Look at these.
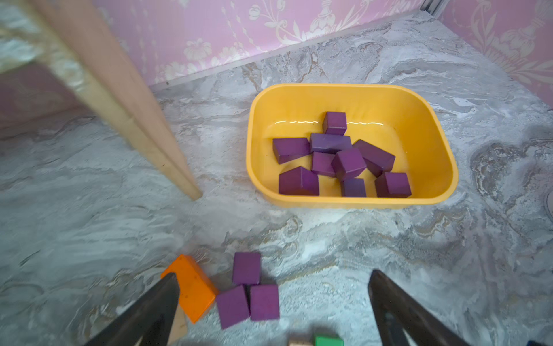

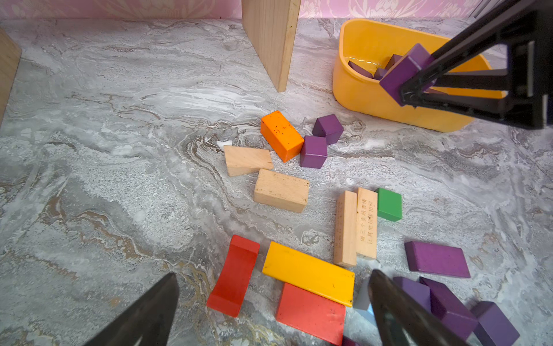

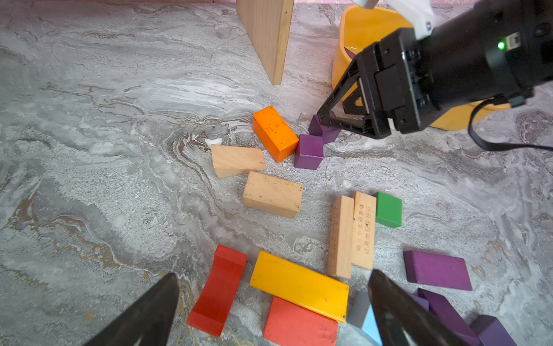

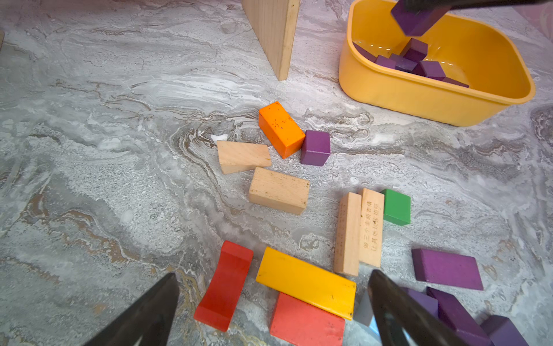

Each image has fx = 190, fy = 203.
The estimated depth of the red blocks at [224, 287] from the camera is 0.173 m.
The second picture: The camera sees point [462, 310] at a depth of 0.185 m.
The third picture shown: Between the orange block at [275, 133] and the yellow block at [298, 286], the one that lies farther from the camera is the orange block.
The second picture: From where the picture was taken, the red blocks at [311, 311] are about 0.178 m away.
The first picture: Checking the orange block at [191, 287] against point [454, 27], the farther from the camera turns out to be point [454, 27].
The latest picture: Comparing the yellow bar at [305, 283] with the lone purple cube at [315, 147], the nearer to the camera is the yellow bar.
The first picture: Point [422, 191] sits 0.254 m from the camera.
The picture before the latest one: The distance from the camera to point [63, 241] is 0.187 m.
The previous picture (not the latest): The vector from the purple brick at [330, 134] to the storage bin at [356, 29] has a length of 0.214 m.
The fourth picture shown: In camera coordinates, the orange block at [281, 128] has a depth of 0.230 m.
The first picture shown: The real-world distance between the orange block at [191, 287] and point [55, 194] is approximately 0.251 m.
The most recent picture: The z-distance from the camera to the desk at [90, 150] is 0.229 m.
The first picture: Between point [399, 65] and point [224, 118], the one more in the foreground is point [224, 118].
